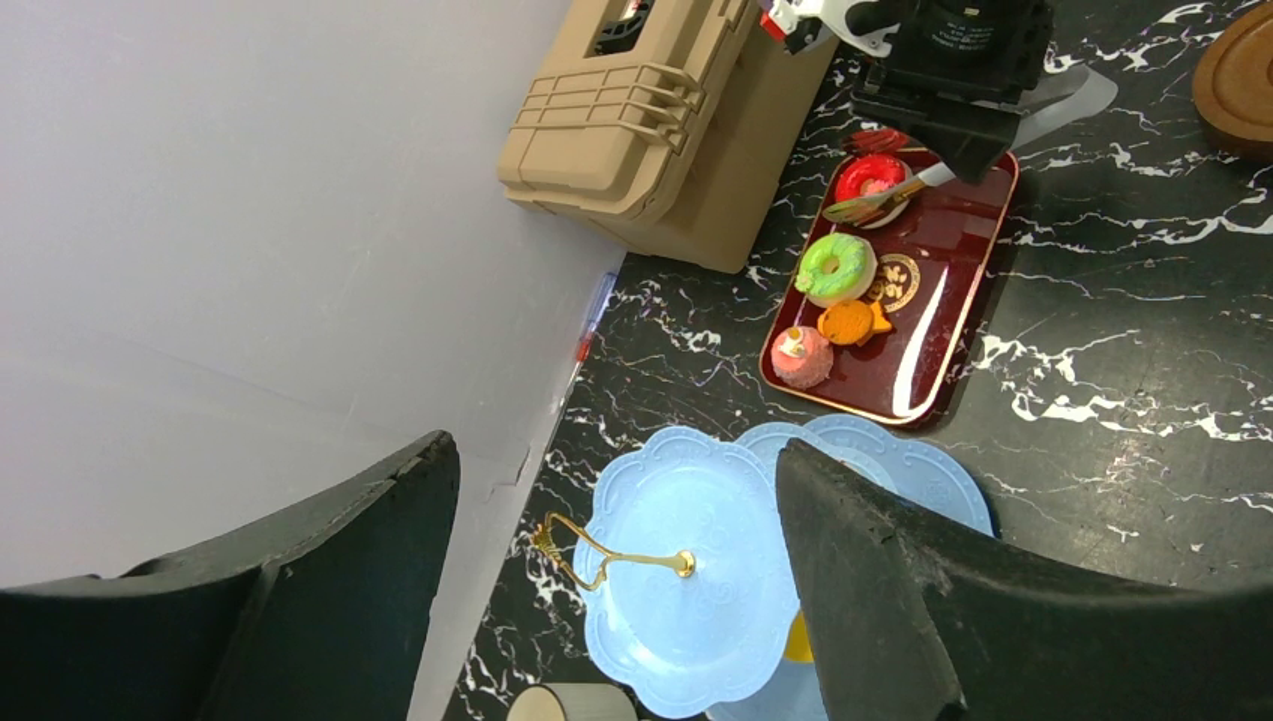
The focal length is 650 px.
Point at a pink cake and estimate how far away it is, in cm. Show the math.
Location: (802, 356)
Endpoints: (779, 335), (823, 379)
Span in the image = √((823 - 779)² + (379 - 335)²) = 62 px
Real span ≈ 5.4 cm
Depth = focal length · real span / span in the image = 650 · 5.4 / 62 = 56.6 cm
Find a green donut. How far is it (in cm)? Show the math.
Location: (833, 263)
Endpoints: (822, 297), (844, 233)
Span in the image = √((844 - 822)² + (297 - 233)²) = 68 px
Real span ≈ 6.1 cm
Depth = focal length · real span / span in the image = 650 · 6.1 / 68 = 58.3 cm
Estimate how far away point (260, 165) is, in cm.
60.4
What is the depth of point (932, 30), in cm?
37.5
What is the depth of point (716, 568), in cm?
35.7
